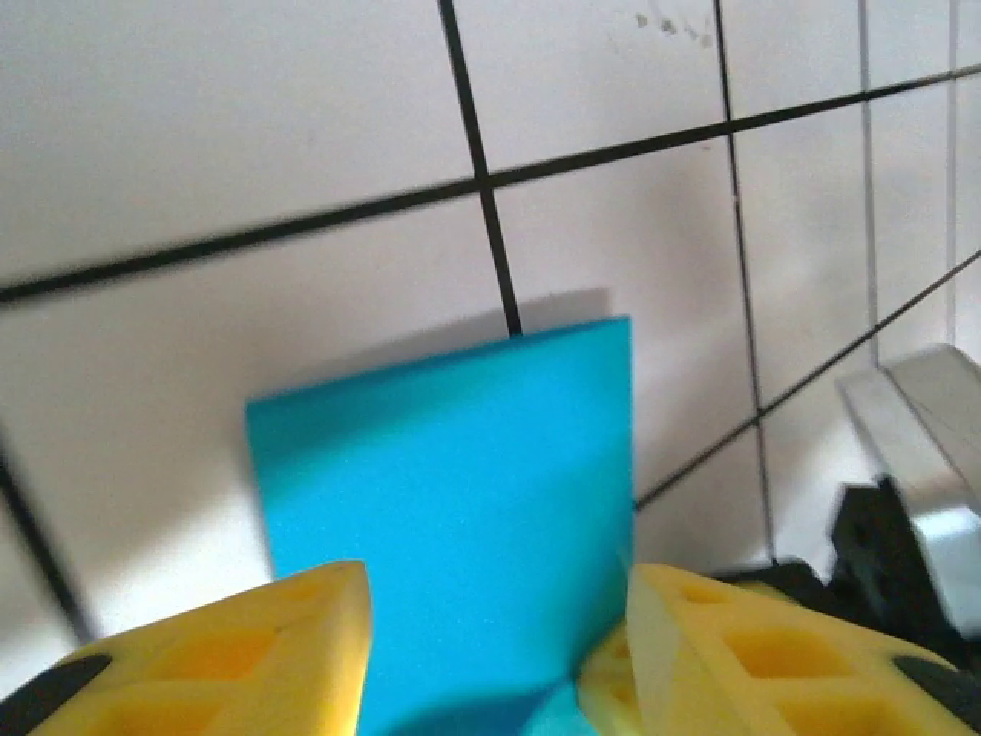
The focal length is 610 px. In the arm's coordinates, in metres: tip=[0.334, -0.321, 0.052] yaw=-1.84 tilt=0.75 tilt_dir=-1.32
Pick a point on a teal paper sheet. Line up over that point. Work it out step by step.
Teal paper sheet: at (468, 471)
Where the gripper would land: (371, 519)
Error right in the picture: about 0.024 m
Error up in the picture: about 0.007 m
Picture right, in the arm's axes = (cos(yaw), sin(yaw)) = (cos(-1.84), sin(-1.84)) = (-0.266, -0.964)
Picture up, in the arm's axes = (-sin(yaw), cos(yaw)) = (0.964, -0.266)
Move = error right * picture right + error up * picture up = 0.024 * (-0.266, -0.964) + 0.007 * (0.964, -0.266) = (0.000, -0.025) m
New position = tip + move = (0.334, -0.321) + (0.000, -0.025) = (0.334, -0.346) m
Distance to move = sqrt(0.000^2 + (-0.025)^2) = 0.025 m
Lined up to begin with (within 0.02 m)? 0.025 >= 0.02, so no
